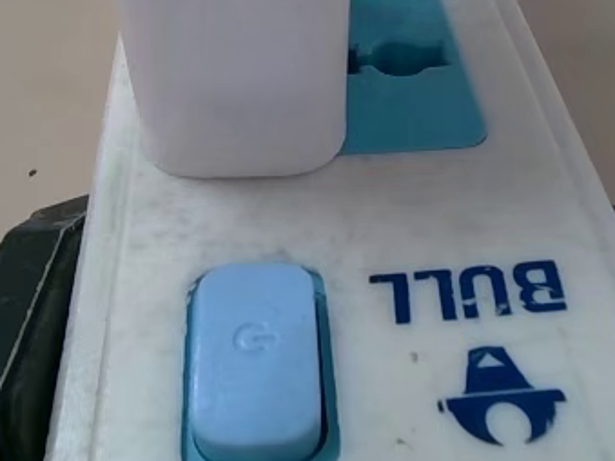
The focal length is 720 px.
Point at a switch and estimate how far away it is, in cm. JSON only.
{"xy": [254, 354], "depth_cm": 6.4}
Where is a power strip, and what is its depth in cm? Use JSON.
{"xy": [499, 356], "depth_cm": 6.6}
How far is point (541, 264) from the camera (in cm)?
7.1
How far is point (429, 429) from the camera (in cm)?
6.2
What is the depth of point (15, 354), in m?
0.064
